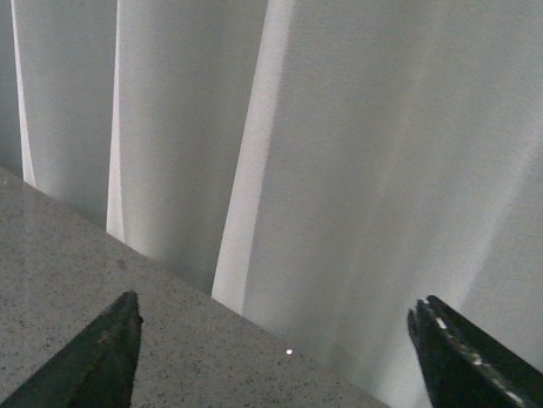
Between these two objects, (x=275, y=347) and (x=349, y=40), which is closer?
(x=349, y=40)

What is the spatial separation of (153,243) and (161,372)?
15.9 cm

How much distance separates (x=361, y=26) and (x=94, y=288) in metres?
0.302

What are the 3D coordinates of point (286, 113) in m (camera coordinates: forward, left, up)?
(0.307, -0.009, 0.059)

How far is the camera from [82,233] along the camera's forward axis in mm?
473

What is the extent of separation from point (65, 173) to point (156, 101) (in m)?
0.177

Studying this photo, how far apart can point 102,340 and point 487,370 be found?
0.063 metres

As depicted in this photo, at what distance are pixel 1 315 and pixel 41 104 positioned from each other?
0.228 meters

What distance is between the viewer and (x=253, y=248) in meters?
0.364

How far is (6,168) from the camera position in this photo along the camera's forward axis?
1.873ft

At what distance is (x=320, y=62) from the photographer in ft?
0.967

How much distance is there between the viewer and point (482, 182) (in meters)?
0.279

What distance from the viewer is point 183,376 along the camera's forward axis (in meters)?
0.337

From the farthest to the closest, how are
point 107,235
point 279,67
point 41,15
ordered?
1. point 107,235
2. point 41,15
3. point 279,67

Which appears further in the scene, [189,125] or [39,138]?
[39,138]

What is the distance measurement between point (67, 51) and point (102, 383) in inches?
17.08

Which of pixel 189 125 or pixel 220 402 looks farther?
pixel 189 125

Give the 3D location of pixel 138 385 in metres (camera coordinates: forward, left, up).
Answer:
(0.322, 0.094, -0.128)

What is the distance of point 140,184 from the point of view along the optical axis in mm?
438

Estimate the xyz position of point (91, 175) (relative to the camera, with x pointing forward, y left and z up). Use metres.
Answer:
(0.492, 0.196, 0.031)

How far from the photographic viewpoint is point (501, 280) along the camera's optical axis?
28.4 cm

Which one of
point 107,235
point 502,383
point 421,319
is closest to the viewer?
point 502,383

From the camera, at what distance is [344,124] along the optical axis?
1.057 ft
